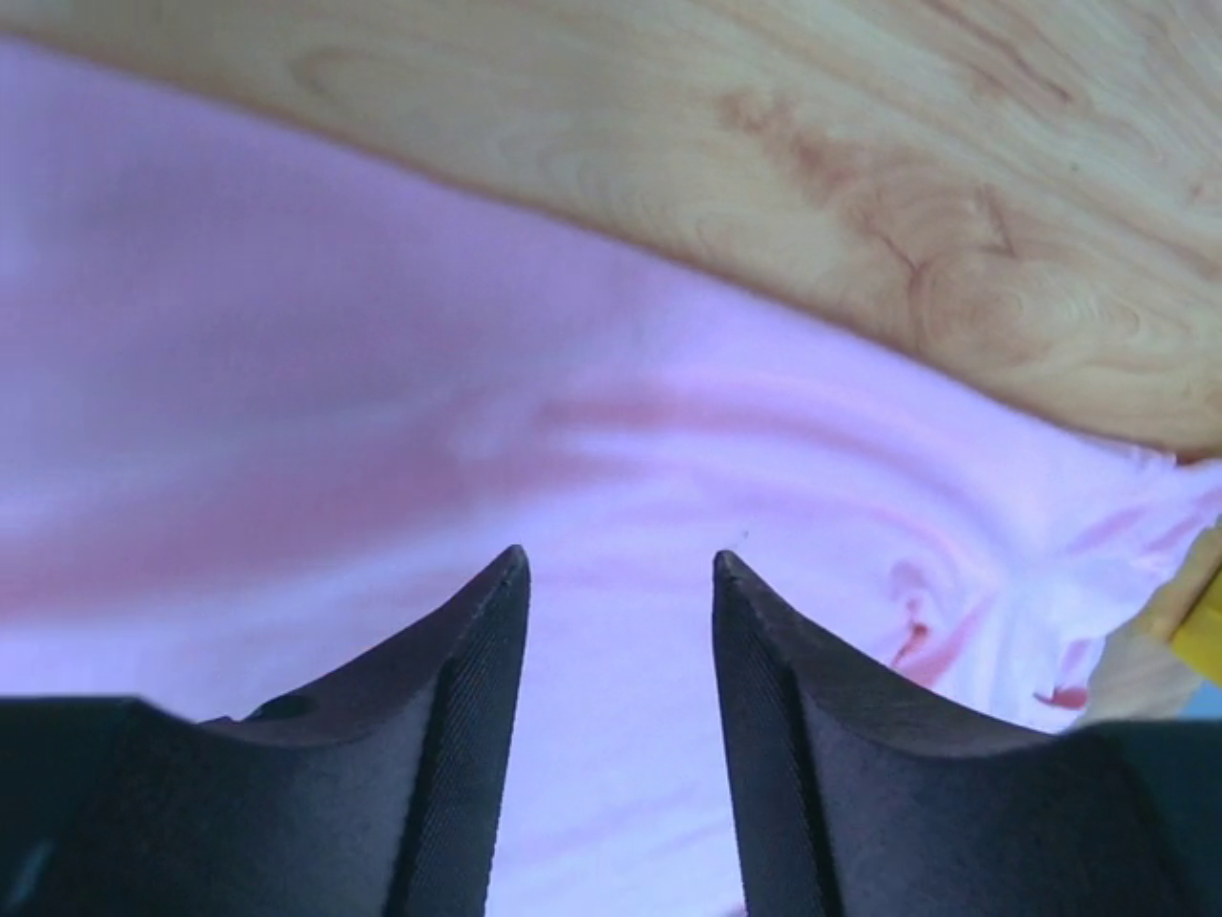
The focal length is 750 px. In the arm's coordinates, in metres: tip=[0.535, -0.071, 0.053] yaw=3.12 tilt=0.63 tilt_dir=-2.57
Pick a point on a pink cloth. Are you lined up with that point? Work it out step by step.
Pink cloth: at (308, 377)
Where the gripper would land if lowered vertically: (530, 473)
Error right in the picture: about -0.045 m
Error up in the picture: about 0.036 m
Picture right, in the arm's axes = (cos(yaw), sin(yaw)) = (cos(3.12), sin(3.12)) = (-1.000, 0.022)
Picture up, in the arm's axes = (-sin(yaw), cos(yaw)) = (-0.022, -1.000)
Move = error right * picture right + error up * picture up = -0.045 * (-1.000, 0.022) + 0.036 * (-0.022, -1.000) = (0.044, -0.037) m
Goal = tip + move = (0.535, -0.071) + (0.044, -0.037) = (0.579, -0.108) m
Length of the move = sqrt(0.044^2 + (-0.037)^2) = 0.057 m
Lined up (within 0.02 m)? 0.057 >= 0.02, so no
